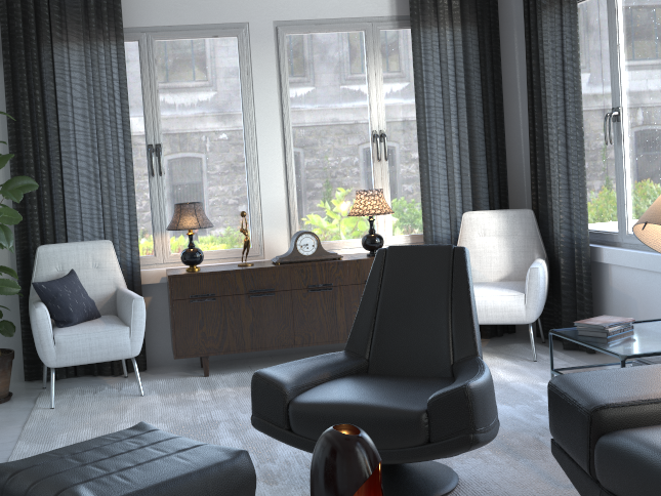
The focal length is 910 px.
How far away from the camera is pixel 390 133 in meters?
5.83

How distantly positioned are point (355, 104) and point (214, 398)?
2.14m

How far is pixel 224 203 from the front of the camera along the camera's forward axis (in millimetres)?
5639

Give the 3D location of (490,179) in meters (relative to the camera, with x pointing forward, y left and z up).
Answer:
(5.80, -1.01, 0.43)

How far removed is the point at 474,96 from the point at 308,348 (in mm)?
1904

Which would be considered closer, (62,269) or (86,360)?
(86,360)

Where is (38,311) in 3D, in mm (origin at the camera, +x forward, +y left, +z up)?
(4616, 1507, -326)

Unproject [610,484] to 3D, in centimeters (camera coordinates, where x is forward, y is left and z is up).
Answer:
(261, -78, -66)

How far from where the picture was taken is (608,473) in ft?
8.55

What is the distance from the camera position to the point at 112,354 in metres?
4.77

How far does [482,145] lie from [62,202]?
8.62ft

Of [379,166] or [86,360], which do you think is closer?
[86,360]

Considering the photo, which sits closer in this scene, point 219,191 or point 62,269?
point 62,269

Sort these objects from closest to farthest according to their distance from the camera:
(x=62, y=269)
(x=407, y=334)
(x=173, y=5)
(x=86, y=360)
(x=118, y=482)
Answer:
(x=118, y=482) → (x=407, y=334) → (x=86, y=360) → (x=62, y=269) → (x=173, y=5)

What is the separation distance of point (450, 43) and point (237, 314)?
2.18 metres

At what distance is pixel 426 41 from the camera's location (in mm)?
5669

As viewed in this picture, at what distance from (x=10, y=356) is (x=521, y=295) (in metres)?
2.83

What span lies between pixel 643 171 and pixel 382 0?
1.96m

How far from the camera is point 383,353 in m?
3.55

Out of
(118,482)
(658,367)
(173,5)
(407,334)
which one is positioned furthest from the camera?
(173,5)

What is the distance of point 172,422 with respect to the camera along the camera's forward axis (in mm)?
4254

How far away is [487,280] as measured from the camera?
5.68 m

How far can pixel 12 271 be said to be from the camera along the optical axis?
498 centimetres
